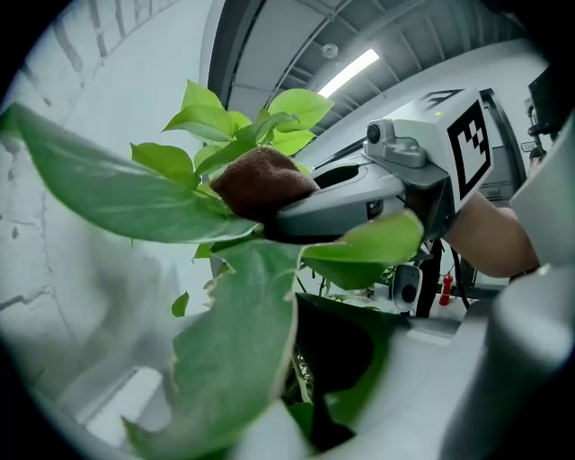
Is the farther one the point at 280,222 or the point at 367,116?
the point at 367,116

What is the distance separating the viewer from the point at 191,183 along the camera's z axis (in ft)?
0.582

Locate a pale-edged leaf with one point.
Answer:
(234, 359)

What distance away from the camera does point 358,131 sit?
2.201 metres

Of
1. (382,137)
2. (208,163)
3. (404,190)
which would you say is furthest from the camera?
(208,163)

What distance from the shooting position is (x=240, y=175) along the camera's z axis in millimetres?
83

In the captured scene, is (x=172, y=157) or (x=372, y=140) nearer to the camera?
(x=372, y=140)

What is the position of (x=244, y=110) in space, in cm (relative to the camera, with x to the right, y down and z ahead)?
(-66.8, -185.0, 170.7)

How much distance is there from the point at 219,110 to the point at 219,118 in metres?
0.028

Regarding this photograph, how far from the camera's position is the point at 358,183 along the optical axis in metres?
0.084

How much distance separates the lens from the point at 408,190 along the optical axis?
6.8 centimetres

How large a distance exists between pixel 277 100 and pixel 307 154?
3973 millimetres

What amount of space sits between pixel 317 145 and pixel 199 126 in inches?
151.27

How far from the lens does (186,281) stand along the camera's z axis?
21.91 inches

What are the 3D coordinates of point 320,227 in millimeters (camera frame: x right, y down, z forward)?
(24, 1, 96)

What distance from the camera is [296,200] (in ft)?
0.341

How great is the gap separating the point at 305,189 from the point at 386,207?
59mm

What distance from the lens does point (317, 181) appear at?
0.134m
